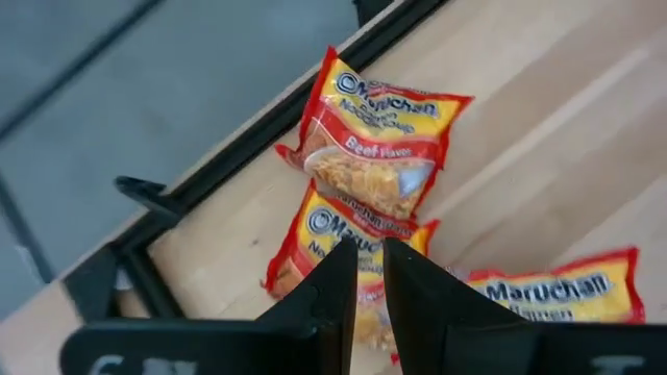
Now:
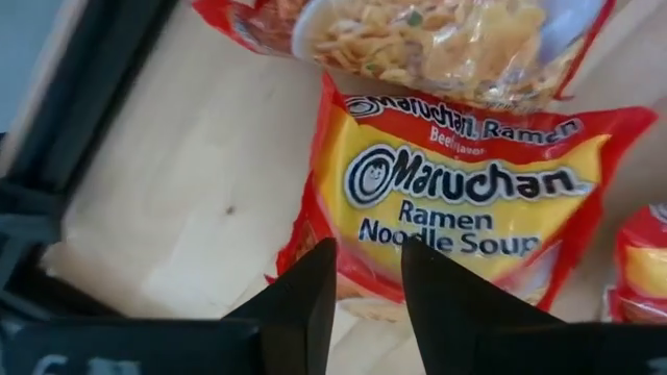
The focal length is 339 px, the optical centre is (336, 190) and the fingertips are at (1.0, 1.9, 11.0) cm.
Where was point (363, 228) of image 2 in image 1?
[311, 244]
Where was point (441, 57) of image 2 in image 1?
[358, 182]
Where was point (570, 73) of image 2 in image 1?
[417, 203]
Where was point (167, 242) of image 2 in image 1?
[217, 252]
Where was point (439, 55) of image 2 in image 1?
[357, 181]
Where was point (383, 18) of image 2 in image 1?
[336, 162]
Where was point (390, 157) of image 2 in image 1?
[329, 215]
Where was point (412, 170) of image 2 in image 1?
[341, 227]
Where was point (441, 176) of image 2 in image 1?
[357, 238]
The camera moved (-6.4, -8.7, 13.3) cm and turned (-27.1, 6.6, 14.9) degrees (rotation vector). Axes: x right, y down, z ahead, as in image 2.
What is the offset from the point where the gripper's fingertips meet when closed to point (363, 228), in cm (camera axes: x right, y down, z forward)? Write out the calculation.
Same point in image 1: (311, 244)
Lens distortion: small
With the camera's turn undone = (311, 244) rotated by (27.1, -6.6, -14.9) degrees = (263, 91)
Shift in y = 91 - 228 = -137 px
Pixels from centre = 91 - 190 = -99 px
Depth = (focal length * move down - pixels from centre * move ahead) / shift = (339 * (-8.7) - (-99) * 13.3) / (-137) = (-2949.3 - (-1316.7)) / (-137) = -1632.6 / (-137) = 11.9 cm
Right of the camera = (x - centre x) * depth / focal length = (363 - 336) * 11.9 / 339 = 0.9 cm
Down from the camera = (y - centre y) * depth / focal length = (228 - 190) * 11.9 / 339 = 1.3 cm
From the fingertips = (right, down, depth) - fingertips = (0.9, 1.3, 11.9) - (1.0, 1.9, 11.0) = (-0.1, -0.6, 0.9) cm
Between the fingers? maybe
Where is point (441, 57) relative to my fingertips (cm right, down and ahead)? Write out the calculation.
Same point in image 1: (358, 182)
Lens distortion: small
With the camera's turn undone = (358, 182) rotated by (27.1, -6.6, -14.9) degrees = (293, 7)
Shift in x = 293 - 441 = -148 px
Pixels from centre = 293 - 336 = -43 px
Depth = (focal length * move right - pixels from centre * move ahead) / shift = (339 * (-6.4) - (-43) * 13.3) / (-148) = (-2169.6 - (-571.9)) / (-148) = -1597.7 / (-148) = 10.8 cm
Right of the camera = (x - centre x) * depth / focal length = (441 - 336) * 10.8 / 339 = 3.3 cm
Down from the camera = (y - centre y) * depth / focal length = (57 - 190) * 10.8 / 339 = -4.2 cm
From the fingertips = (right, down, depth) - fingertips = (3.3, -4.2, 10.8) - (1.0, 1.9, 11.0) = (2.3, -6.1, -0.2) cm
Between the fingers? no
